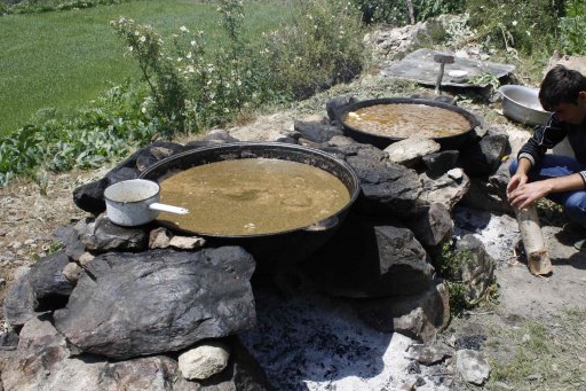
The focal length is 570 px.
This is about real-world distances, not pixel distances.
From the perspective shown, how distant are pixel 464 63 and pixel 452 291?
475cm

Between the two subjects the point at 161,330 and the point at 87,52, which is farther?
the point at 87,52

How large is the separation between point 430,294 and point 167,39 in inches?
270

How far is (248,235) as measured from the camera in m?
2.87

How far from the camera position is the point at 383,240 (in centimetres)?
355

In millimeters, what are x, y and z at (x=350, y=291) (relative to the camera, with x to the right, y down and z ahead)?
(367, 608, 3595)

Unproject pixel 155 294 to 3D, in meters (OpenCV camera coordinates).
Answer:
(-0.64, 0.46, 2.71)

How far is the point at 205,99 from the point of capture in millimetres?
7474

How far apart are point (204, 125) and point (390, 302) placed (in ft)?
13.7

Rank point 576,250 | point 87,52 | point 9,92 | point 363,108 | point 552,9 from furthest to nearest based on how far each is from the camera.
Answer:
point 87,52
point 9,92
point 552,9
point 363,108
point 576,250

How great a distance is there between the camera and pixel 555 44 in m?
8.54

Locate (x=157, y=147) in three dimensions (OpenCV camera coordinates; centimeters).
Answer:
(-93, -33, 396)

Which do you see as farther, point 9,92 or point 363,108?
point 9,92

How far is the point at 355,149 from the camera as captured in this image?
4206 millimetres

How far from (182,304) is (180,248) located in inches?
14.7

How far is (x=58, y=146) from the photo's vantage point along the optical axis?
21.5 ft

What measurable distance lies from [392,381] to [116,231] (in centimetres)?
176

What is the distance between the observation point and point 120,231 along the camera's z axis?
3.03 m

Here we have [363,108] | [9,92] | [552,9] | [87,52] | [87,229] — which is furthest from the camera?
[87,52]

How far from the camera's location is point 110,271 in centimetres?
287

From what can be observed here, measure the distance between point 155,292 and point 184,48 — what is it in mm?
6044

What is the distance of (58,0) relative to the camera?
25.4 meters

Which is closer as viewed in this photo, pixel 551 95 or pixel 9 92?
pixel 551 95
